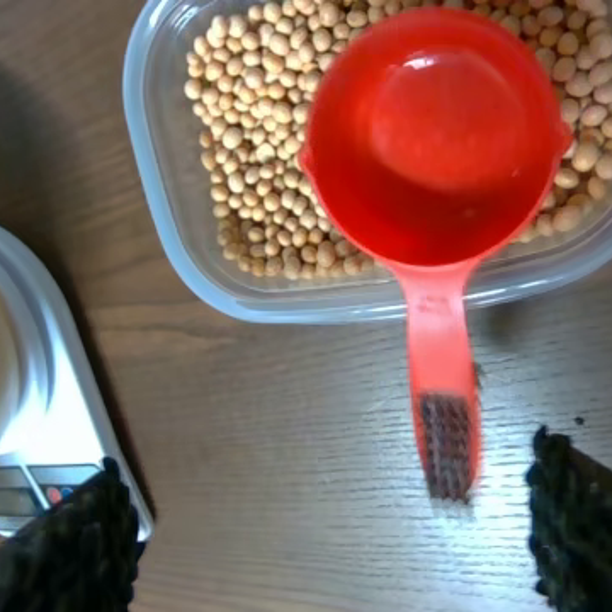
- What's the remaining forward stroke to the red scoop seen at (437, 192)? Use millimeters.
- 88 millimeters
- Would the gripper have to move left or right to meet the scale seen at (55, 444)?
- Left
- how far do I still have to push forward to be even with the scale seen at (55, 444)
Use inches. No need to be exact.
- 8 inches
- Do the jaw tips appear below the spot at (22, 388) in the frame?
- Yes
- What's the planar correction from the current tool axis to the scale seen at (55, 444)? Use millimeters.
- 158 millimeters left, 146 millimeters down
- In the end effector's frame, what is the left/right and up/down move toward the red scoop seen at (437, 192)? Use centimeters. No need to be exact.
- 4 centimeters right, 3 centimeters up
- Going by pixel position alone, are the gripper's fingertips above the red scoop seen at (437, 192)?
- No
